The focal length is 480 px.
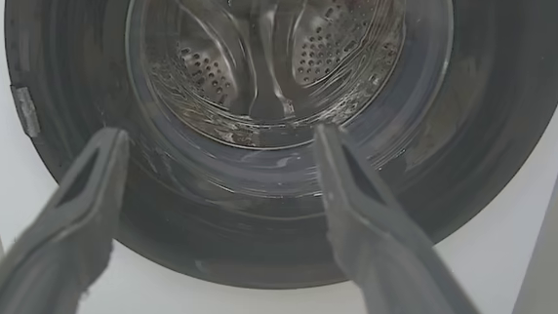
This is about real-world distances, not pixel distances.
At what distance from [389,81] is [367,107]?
0.126 feet

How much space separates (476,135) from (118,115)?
1.103 feet

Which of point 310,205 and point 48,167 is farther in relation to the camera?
point 310,205

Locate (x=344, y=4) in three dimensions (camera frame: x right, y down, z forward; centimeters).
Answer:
(6.4, -15.0, 46.7)

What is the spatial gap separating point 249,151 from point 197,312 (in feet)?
0.666

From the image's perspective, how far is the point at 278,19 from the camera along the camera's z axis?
1.533 feet

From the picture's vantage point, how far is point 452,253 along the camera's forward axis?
579 mm

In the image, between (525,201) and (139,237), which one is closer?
(139,237)

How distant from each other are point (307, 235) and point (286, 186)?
56 mm

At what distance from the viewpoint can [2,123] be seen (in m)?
0.426

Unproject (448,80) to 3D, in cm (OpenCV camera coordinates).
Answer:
(15.9, -7.3, 46.6)

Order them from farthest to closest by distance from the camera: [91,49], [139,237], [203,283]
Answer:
[203,283]
[139,237]
[91,49]

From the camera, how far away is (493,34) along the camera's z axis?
0.428m

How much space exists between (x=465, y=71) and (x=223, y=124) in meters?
0.242

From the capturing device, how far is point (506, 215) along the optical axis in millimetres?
565

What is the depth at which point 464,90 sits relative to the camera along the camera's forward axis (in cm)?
45.9

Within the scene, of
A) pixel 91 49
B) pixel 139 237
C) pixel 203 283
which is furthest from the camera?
pixel 203 283

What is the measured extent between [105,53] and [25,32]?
0.226 feet

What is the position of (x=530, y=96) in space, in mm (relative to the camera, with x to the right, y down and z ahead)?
(225, -56, 449)

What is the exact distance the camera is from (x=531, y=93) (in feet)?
1.468

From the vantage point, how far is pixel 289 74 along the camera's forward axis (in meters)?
0.502

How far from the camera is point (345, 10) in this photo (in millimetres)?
471

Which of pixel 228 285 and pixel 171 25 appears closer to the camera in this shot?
pixel 171 25
